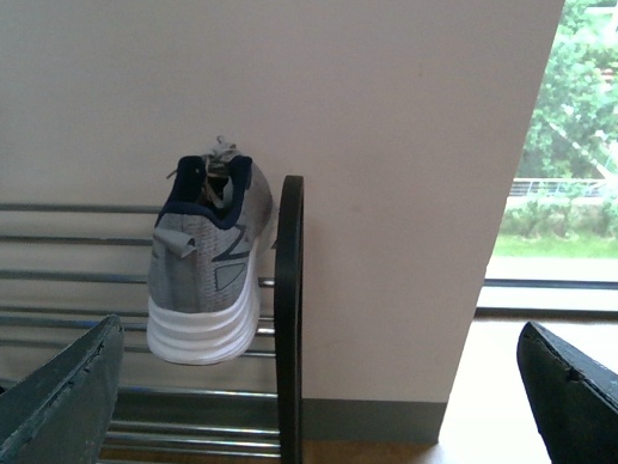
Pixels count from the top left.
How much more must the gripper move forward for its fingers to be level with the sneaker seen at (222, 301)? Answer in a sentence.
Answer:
Looking down the gripper's axis, the fingertips are behind the sneaker by 19 cm.
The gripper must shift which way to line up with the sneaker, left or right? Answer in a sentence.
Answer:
Relative to the end effector, the sneaker falls on the left.
